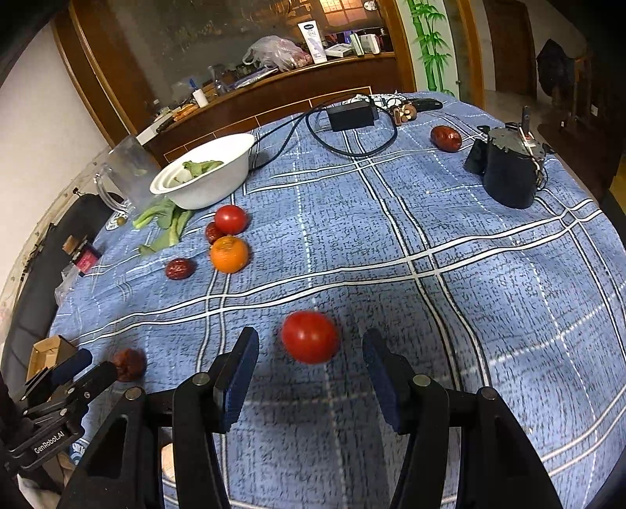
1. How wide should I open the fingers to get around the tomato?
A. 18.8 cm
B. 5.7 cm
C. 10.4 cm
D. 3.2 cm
D
